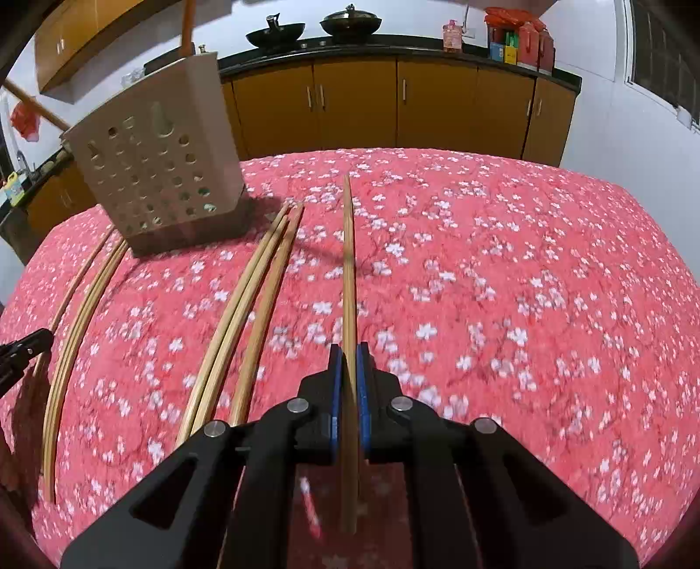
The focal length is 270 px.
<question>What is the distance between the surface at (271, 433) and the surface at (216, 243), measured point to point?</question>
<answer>About 17.6 centimeters, straight-line.</answer>
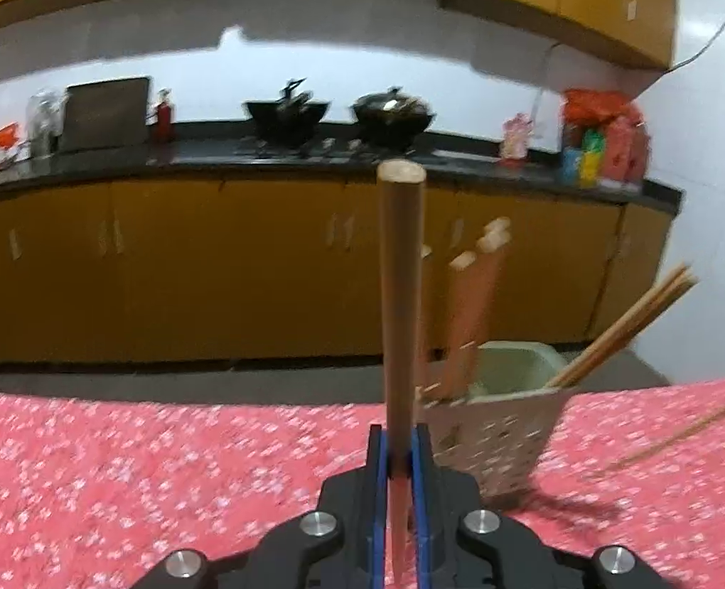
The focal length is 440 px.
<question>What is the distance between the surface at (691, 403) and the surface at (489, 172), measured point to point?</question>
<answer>About 115.4 centimeters, straight-line.</answer>
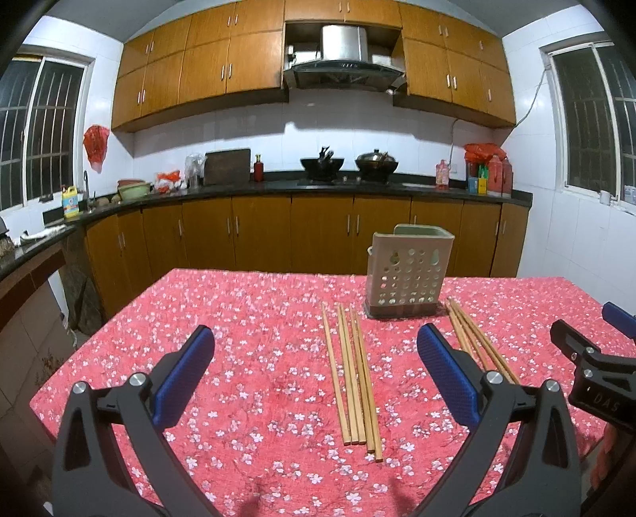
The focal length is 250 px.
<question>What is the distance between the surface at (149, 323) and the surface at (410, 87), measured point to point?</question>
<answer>About 196.0 centimeters, straight-line.</answer>
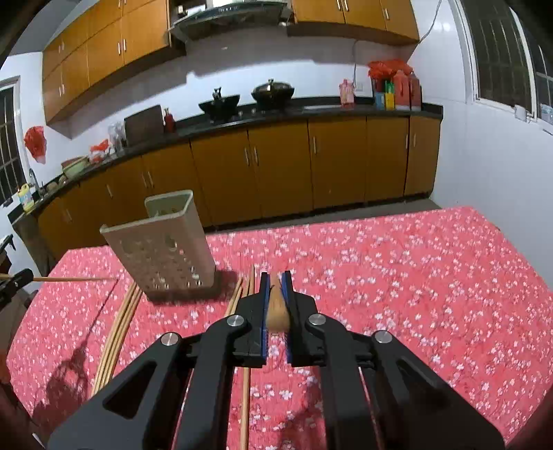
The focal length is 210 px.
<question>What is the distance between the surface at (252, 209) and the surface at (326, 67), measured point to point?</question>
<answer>About 141.4 centimeters, straight-line.</answer>
